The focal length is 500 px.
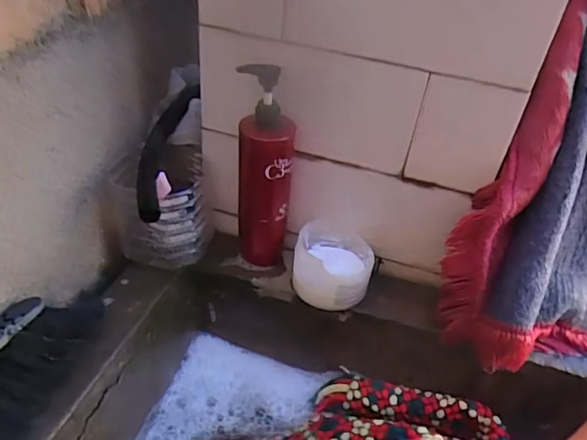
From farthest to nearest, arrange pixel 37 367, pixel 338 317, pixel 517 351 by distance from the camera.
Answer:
pixel 338 317
pixel 517 351
pixel 37 367

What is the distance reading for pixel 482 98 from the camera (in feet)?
1.810

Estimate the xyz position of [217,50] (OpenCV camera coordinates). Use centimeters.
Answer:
(-9.3, -20.9, 61.8)

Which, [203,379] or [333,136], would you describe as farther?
[203,379]

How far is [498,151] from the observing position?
57.6 centimetres

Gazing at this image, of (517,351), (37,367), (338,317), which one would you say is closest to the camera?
(37,367)

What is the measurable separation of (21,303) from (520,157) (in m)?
0.574

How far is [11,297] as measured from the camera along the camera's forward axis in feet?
1.789

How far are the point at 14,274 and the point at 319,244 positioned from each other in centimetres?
37.7

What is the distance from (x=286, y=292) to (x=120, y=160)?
11.49 inches

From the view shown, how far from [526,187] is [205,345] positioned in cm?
48.5

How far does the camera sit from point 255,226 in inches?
26.40

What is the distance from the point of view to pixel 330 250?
28.09 inches

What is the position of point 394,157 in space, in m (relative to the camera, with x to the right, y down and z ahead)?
(0.125, -0.078, 0.625)

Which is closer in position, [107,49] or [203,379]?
[107,49]

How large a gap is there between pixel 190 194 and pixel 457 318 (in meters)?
0.365

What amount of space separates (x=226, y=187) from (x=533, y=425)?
0.525 m

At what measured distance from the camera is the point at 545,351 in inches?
24.76

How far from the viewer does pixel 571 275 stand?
64.1 cm

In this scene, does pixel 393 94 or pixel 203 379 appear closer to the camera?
pixel 393 94

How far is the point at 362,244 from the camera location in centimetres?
68.6

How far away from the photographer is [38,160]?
1.758 feet

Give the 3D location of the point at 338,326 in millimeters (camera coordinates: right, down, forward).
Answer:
(61, 144, 677)
